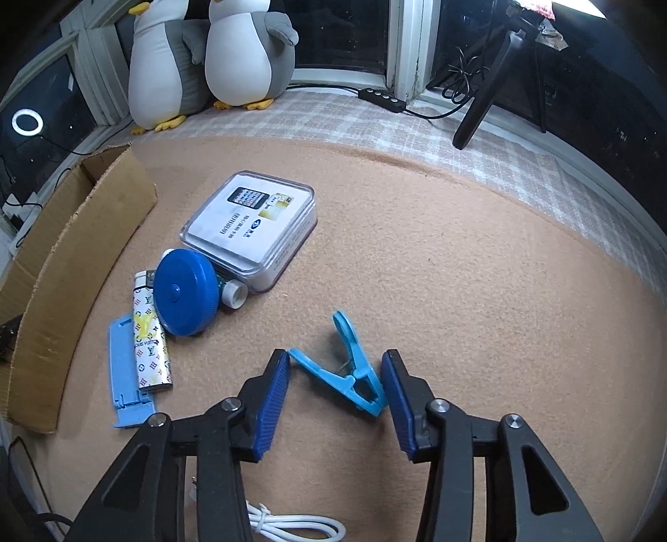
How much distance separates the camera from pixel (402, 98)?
Roughly 262mm.
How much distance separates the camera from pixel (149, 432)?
Roughly 56mm.
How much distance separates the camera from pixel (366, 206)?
Roughly 175mm.
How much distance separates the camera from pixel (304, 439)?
Roughly 110mm.
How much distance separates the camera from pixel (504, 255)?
Roughly 154mm.
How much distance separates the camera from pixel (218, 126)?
Roughly 261mm.
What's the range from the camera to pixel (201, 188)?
Roughly 195mm.
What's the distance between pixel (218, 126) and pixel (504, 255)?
Roughly 347mm.
